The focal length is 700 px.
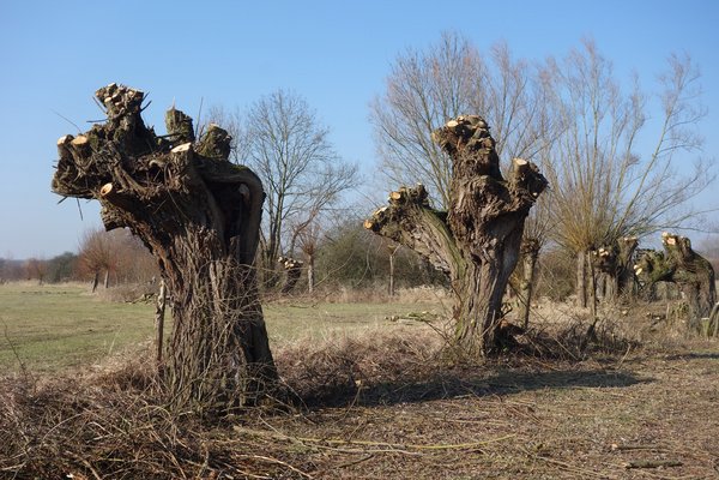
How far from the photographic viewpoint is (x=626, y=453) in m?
5.45

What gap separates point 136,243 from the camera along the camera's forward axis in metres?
36.6

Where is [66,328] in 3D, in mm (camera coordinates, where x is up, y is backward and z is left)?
(-2130, -17047, 7087)

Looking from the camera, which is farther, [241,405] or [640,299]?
[640,299]

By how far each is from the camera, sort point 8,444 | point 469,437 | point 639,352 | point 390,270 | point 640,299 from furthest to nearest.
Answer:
1. point 390,270
2. point 640,299
3. point 639,352
4. point 469,437
5. point 8,444

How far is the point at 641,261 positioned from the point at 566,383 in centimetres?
1095

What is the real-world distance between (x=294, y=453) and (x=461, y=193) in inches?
209

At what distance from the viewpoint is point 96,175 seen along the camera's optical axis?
19.7ft

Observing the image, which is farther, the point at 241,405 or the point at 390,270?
the point at 390,270

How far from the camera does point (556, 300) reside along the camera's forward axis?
22.6m

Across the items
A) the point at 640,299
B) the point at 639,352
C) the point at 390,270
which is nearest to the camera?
the point at 639,352

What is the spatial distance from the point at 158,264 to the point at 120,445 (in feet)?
6.32

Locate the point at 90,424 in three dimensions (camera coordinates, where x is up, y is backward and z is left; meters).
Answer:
(-1.36, -5.21, 1.99)

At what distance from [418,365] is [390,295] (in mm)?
21451

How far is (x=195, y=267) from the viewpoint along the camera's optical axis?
625cm

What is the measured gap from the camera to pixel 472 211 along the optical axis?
31.8ft

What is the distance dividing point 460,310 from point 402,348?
3.32 feet

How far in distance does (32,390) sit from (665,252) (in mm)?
15226

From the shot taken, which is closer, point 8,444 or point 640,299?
point 8,444

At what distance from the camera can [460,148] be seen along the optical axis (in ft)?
32.2

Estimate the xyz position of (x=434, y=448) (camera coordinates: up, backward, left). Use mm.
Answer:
(-1632, -5531, -588)

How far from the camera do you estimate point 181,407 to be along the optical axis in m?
5.86

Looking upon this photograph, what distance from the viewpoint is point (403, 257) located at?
1389 inches
